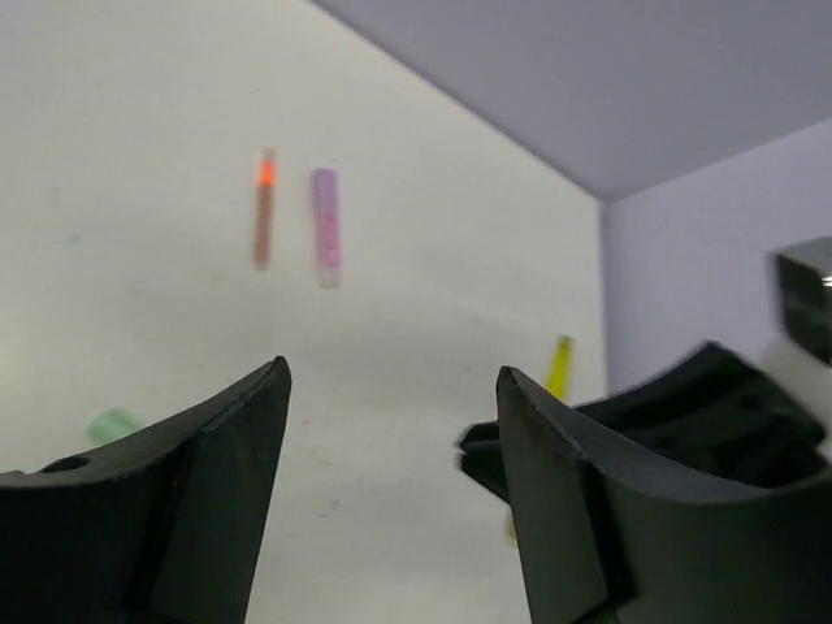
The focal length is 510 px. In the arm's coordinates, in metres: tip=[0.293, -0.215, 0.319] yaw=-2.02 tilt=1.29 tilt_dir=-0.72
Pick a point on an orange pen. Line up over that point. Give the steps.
Orange pen: at (267, 178)
Going straight down, the gripper lands at: (125, 430)
Error right in the picture ≈ 0.079 m
Error up in the picture ≈ 0.236 m
Picture right, in the arm's axes = (cos(yaw), sin(yaw)) = (cos(-2.02), sin(-2.02)) = (-0.434, -0.901)
Picture up, in the arm's axes = (-sin(yaw), cos(yaw)) = (0.901, -0.434)
Move = error right × picture right + error up × picture up = 0.079 × (-0.434, -0.901) + 0.236 × (0.901, -0.434) = (0.178, -0.174) m
Target = tip + move = (0.293, -0.215) + (0.178, -0.174) = (0.471, -0.389) m
Length of the move = √(0.178² + (-0.174)²) = 0.249 m
Lined up to begin with (within 0.02 m)? 0.249 ≥ 0.02, so no
